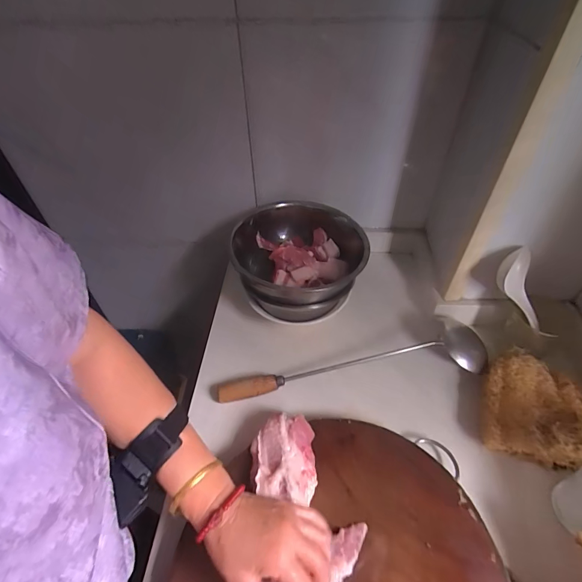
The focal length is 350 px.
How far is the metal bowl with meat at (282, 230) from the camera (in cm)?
59.7
